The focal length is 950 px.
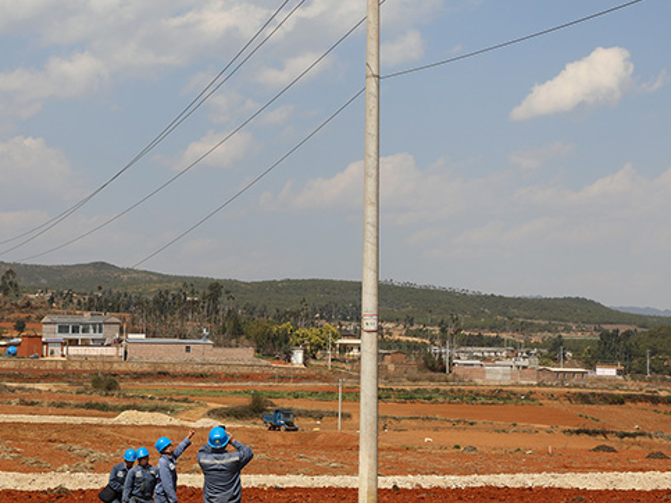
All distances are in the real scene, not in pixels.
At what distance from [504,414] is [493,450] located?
34.0 metres

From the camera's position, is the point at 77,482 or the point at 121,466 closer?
the point at 121,466

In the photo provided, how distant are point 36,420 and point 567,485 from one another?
112 ft

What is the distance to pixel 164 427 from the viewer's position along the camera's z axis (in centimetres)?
4906

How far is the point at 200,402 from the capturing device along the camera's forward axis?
73.9 meters

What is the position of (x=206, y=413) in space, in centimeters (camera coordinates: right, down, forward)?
(-853, 1069, 6259)

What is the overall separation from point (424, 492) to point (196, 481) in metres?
6.55

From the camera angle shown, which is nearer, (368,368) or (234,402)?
(368,368)

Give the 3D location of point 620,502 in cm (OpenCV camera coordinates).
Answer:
(638, 562, 2121)

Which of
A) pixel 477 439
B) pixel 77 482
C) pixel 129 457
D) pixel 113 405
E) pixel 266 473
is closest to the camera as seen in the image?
pixel 129 457

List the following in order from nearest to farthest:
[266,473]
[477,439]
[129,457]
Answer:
[129,457], [266,473], [477,439]

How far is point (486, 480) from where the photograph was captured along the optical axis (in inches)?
1049

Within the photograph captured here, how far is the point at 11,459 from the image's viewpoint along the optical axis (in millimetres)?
32546

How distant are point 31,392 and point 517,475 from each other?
5876cm

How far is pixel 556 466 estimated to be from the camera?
1427 inches

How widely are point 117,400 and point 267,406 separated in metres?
13.9

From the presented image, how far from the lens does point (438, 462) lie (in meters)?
37.5

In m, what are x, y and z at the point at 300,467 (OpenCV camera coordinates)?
(-1.23, 7.68, 33.66)

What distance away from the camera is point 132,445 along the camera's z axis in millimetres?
40376

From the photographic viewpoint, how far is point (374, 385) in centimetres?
1451

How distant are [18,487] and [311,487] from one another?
277 inches

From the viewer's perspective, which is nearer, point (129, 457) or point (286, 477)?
point (129, 457)

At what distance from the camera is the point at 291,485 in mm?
24560
